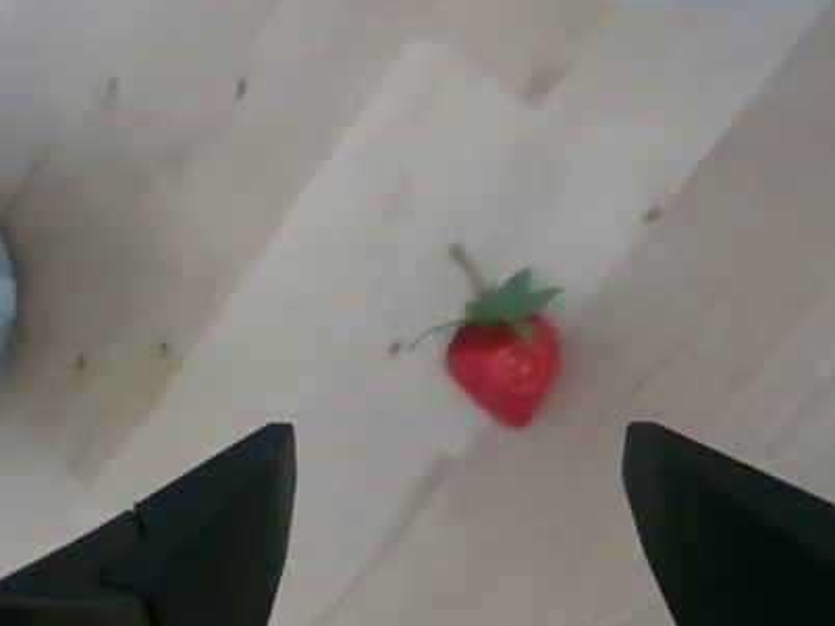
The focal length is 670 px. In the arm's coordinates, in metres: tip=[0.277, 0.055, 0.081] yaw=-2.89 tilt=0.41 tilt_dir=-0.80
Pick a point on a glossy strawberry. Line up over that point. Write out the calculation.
Glossy strawberry: at (507, 362)
Where the gripper would land: (502, 412)
Gap right in the picture ≈ 0.002 m
Gap up in the picture ≈ 0.014 m
Picture right, in the arm's axes = (cos(yaw), sin(yaw)) = (cos(-2.89), sin(-2.89)) = (-0.969, -0.249)
Picture up, in the arm's axes = (-sin(yaw), cos(yaw)) = (0.249, -0.969)
Move = gap right × picture right + gap up × picture up = 0.002 × (-0.969, -0.249) + 0.014 × (0.249, -0.969) = (0.002, -0.014) m
Goal = tip + move = (0.277, 0.055) + (0.002, -0.014) = (0.279, 0.041) m
Length of the move = √(0.002² + (-0.014)²) = 0.014 m
Lined up to begin with (within 0.02 m)? 0.014 < 0.02, so yes
